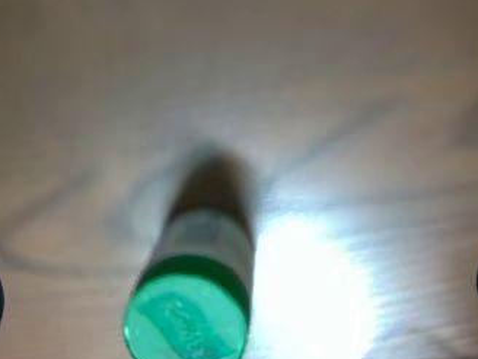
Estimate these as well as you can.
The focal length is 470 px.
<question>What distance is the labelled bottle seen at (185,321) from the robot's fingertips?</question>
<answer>The labelled bottle lies roughly 15.5 centimetres from the fingertips.</answer>
